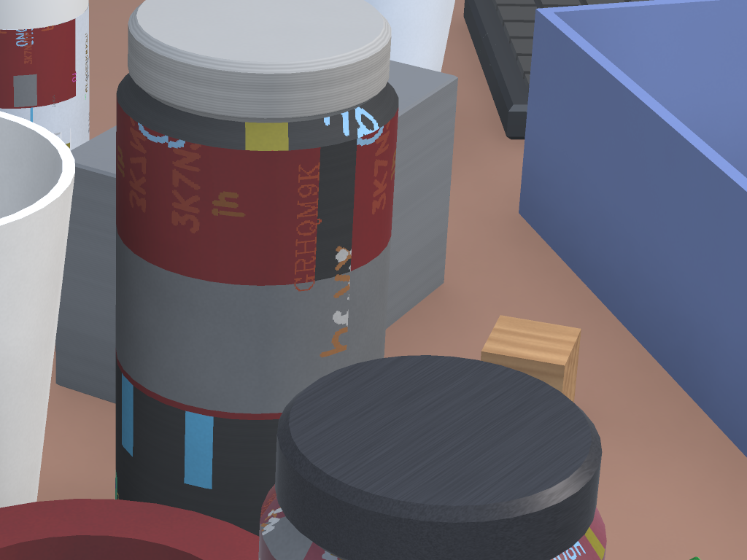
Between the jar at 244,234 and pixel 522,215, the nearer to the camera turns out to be the jar at 244,234.
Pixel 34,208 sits 21 inches from the camera.
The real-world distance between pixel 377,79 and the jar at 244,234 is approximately 2 inches.
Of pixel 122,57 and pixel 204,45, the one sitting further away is pixel 122,57.
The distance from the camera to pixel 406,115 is 28 inches.
